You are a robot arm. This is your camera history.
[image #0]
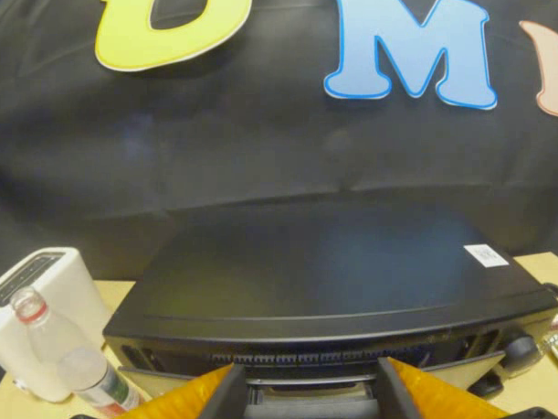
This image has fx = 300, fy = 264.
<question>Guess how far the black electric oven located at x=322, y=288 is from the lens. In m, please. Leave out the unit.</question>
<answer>0.196</answer>
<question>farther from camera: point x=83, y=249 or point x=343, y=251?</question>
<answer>point x=83, y=249</answer>
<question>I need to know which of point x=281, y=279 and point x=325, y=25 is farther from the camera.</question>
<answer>point x=325, y=25</answer>
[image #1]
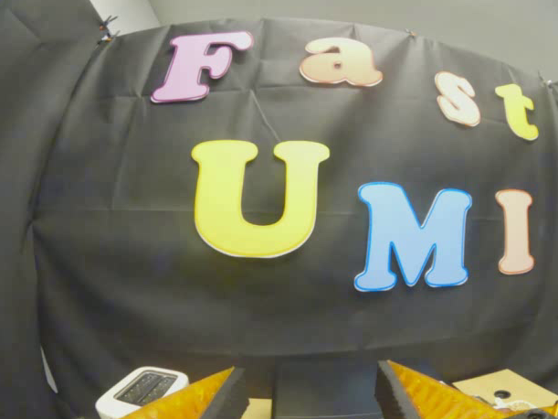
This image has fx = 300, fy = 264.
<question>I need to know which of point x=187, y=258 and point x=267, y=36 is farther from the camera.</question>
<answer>point x=267, y=36</answer>
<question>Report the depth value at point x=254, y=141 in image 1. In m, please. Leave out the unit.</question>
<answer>0.749</answer>
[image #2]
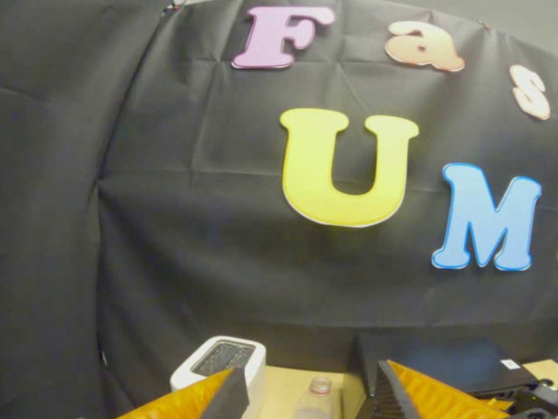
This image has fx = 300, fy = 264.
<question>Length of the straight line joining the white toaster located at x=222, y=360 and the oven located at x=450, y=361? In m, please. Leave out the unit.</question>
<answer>0.446</answer>
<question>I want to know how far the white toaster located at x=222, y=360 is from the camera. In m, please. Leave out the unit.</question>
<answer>0.484</answer>
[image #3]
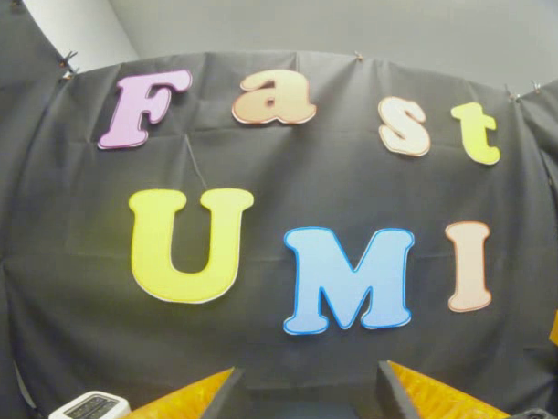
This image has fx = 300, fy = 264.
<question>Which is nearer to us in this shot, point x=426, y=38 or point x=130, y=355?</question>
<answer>point x=130, y=355</answer>
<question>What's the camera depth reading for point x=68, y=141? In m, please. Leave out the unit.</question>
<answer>0.802</answer>
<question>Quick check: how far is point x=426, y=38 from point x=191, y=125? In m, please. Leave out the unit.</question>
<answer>2.038</answer>
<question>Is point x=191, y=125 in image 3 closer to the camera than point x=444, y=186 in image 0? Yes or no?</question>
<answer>no</answer>
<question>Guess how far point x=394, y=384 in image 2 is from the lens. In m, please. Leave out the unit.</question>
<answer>0.100</answer>
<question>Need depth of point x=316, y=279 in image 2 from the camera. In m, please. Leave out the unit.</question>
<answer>0.697</answer>
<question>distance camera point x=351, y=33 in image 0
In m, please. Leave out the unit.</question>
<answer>0.385</answer>
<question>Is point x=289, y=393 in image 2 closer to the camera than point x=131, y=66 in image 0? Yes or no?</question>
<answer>no</answer>
